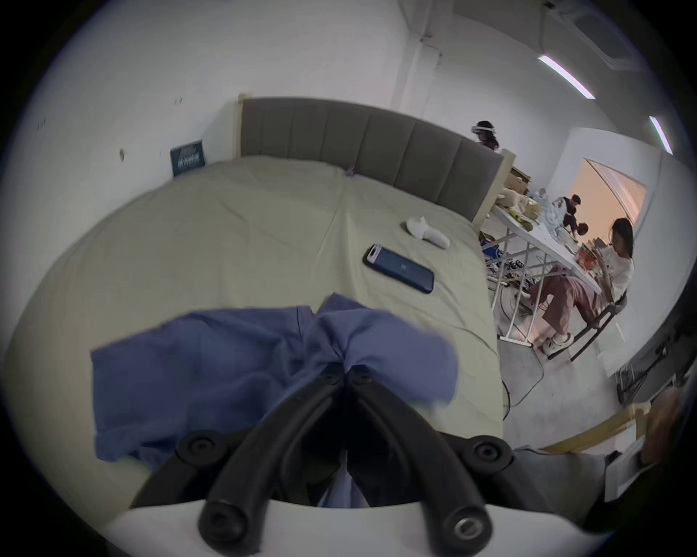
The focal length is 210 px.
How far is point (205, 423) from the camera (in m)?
0.140
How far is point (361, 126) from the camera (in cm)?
59.5
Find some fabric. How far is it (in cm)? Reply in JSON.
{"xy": [214, 370], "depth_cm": 18.6}
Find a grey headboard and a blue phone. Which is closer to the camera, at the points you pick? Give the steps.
Grey headboard: at (424, 159), depth ≈ 59.5 cm
Blue phone: at (386, 262), depth ≈ 40.5 cm
Compare the depths: 40.5 < 59.5
Closer to the camera: blue phone
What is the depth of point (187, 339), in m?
0.195
